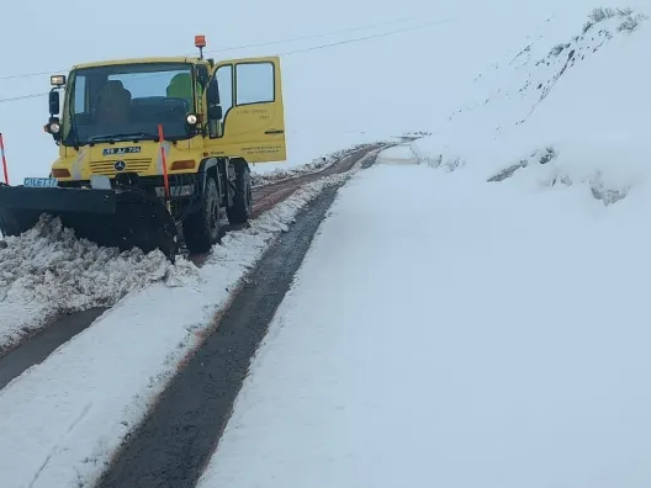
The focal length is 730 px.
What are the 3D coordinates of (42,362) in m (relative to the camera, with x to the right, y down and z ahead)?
(-2.14, 0.88, 5.70)

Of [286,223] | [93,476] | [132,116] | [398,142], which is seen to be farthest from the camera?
[398,142]

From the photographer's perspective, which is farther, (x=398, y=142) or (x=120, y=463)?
(x=398, y=142)

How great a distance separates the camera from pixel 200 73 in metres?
10.1

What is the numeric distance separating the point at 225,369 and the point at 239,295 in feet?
7.27

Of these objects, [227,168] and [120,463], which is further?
[227,168]

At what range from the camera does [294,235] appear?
1124 cm

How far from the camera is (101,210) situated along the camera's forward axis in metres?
8.07

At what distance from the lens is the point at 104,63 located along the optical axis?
9.66 meters

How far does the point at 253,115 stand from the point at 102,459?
24.9 feet

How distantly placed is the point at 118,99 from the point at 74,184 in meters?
1.32

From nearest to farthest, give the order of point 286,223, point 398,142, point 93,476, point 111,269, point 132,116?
point 93,476, point 111,269, point 132,116, point 286,223, point 398,142

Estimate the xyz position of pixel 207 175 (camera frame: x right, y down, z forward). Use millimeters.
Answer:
(-1612, -942, 9970)

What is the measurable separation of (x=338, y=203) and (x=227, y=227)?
10.8 feet

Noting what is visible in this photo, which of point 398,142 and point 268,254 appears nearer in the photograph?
point 268,254

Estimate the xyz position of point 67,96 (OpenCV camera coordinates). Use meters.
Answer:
(-3.48, -1.98, 9.73)

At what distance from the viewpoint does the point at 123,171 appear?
933 cm

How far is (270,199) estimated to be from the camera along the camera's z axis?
15.8 m

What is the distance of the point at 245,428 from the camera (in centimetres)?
450

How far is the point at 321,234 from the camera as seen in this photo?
11078 millimetres

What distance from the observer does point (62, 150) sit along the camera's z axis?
31.9 ft

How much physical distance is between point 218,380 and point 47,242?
13.1 ft

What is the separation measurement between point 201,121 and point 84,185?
1.79 metres
